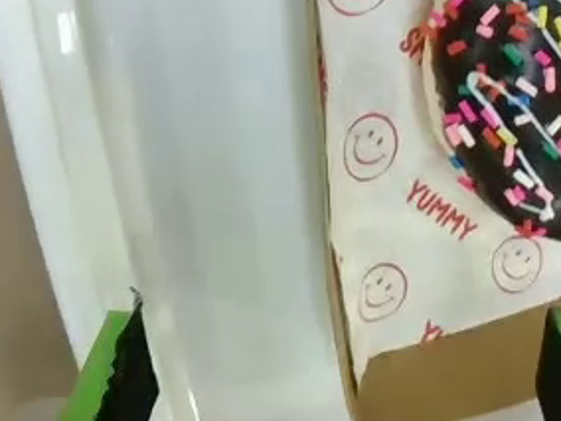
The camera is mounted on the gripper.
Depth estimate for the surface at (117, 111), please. approximately 167 millimetres
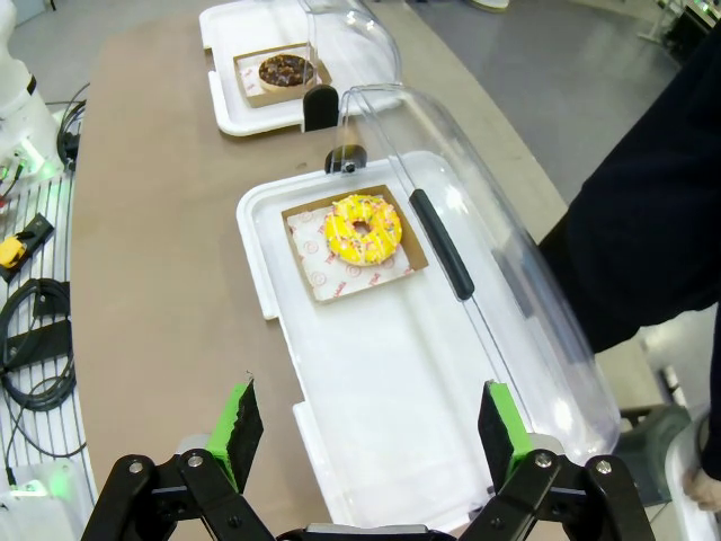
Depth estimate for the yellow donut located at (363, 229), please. approximately 490 millimetres
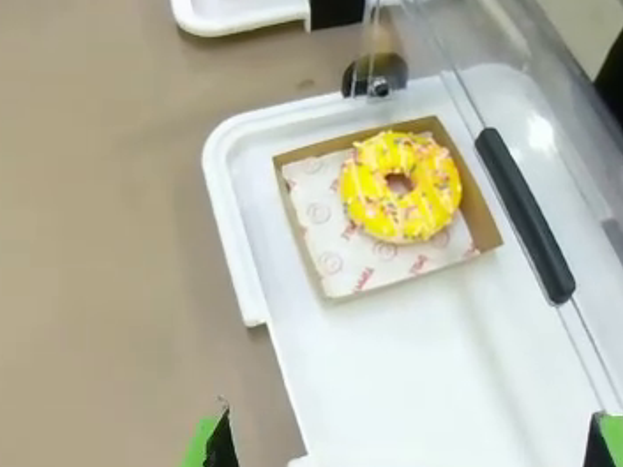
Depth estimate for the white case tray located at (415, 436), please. approximately 423 millimetres
